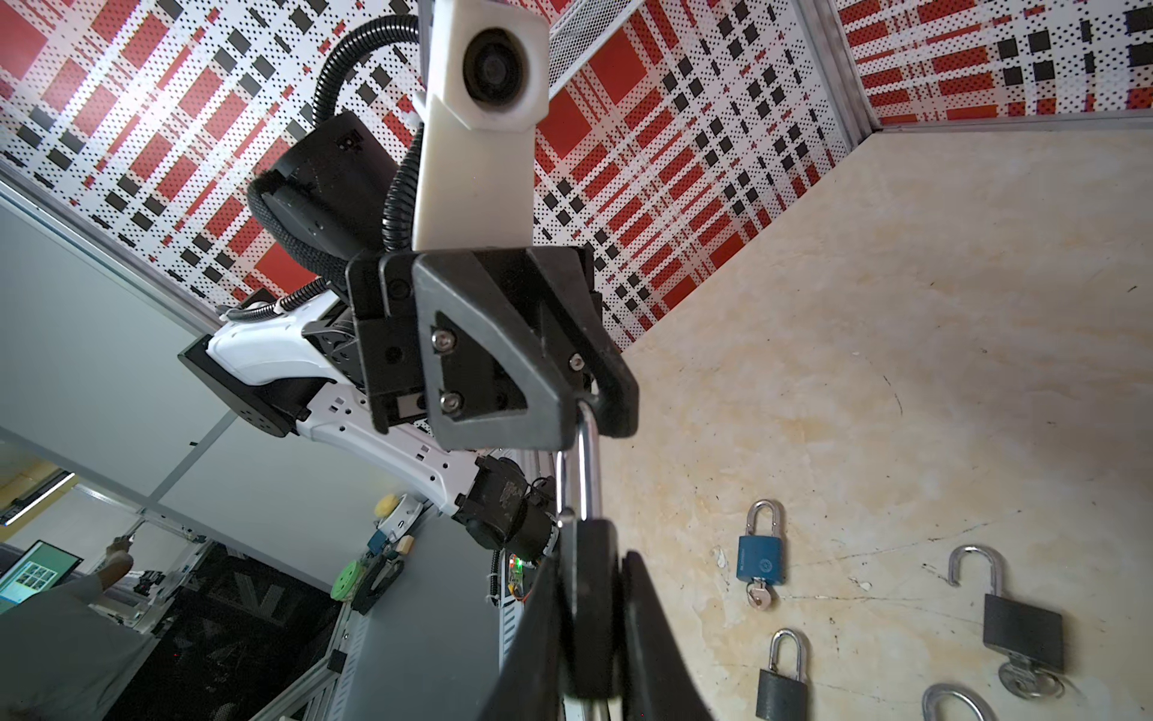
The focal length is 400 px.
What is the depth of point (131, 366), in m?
0.684
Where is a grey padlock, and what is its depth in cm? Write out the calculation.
Location: (782, 694)
Edges: (759, 674), (804, 674)
Apparent span = 804 - 759 = 45 px
Real span ~ 3.1 cm
Distance from the camera = focal length * real span / apparent span = 400 * 3.1 / 45 = 27.6 cm
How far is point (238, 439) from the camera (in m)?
0.778
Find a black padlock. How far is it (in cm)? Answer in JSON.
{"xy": [1022, 629], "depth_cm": 23.5}
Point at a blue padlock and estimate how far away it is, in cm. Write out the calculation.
Location: (758, 549)
Edges: (758, 500), (760, 585)
Apparent span = sqrt((760 - 758)**2 + (585 - 500)**2) = 85 px
Real span ~ 7.5 cm
Distance from the camera = focal length * real span / apparent span = 400 * 7.5 / 85 = 35.3 cm
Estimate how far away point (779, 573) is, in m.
0.340
